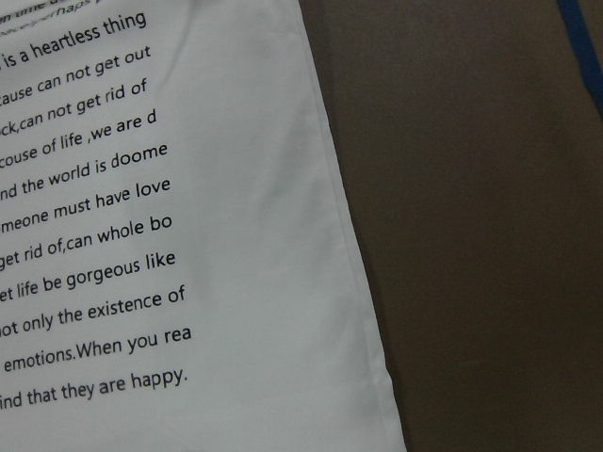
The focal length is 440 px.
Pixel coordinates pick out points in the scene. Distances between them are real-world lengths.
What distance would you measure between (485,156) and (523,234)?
4.4 centimetres

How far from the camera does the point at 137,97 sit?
27.7 cm

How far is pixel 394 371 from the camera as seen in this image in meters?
0.224

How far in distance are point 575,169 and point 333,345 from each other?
0.151 m

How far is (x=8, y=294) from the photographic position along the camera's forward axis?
0.281 meters

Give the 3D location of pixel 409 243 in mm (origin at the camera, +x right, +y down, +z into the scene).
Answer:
(56, 10, 230)

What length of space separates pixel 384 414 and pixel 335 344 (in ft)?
0.138

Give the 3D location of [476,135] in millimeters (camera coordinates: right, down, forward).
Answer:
(91, -47, 228)

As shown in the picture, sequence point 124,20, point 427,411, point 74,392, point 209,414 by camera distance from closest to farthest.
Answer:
point 427,411 → point 209,414 → point 74,392 → point 124,20

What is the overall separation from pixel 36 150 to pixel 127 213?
0.084 m

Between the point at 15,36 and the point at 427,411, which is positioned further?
the point at 15,36

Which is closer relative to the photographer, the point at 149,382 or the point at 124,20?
the point at 149,382

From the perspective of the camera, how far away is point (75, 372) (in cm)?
26.3

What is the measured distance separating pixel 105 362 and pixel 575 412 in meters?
0.252

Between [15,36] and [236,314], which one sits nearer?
[236,314]

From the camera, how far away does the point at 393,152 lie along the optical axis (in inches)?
9.33

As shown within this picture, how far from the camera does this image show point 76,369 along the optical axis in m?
0.263

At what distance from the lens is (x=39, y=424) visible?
0.264 meters

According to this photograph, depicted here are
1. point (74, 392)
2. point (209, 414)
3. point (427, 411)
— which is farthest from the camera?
point (74, 392)

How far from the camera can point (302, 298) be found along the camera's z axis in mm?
237

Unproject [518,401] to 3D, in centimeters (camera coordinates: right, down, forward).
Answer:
(10.4, 8.5, 21.0)

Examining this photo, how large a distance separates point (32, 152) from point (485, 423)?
316mm

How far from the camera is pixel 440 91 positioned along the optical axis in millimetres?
235
